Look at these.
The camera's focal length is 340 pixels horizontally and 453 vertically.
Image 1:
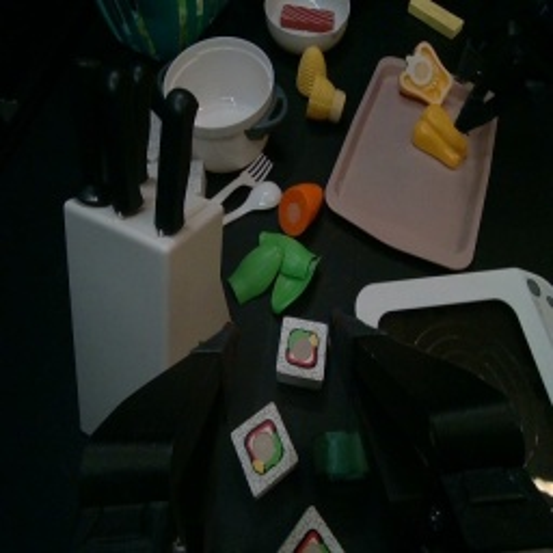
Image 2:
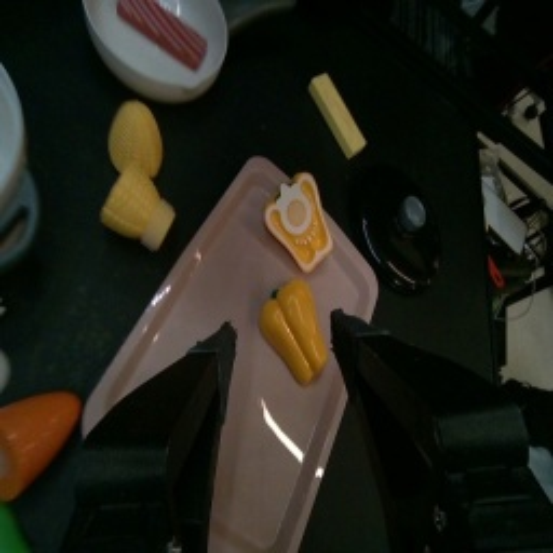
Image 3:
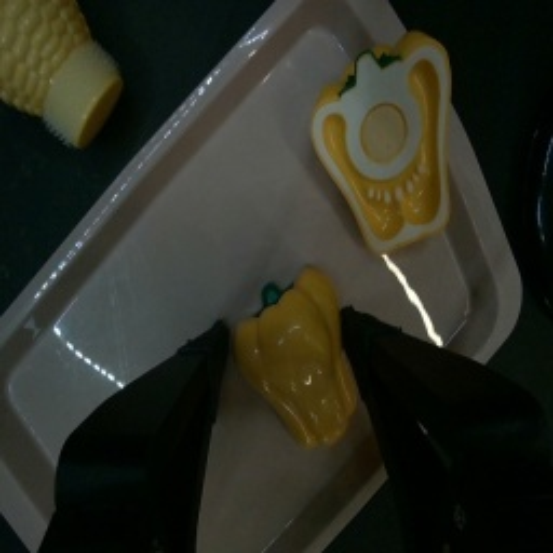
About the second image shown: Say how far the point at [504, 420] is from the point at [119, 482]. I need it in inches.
Approx. 3.2 inches

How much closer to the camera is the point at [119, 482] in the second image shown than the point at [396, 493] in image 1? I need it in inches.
1.3 inches

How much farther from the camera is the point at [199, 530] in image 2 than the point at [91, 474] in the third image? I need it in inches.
1.1 inches

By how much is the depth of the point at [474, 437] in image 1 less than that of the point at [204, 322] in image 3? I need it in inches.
3.2 inches

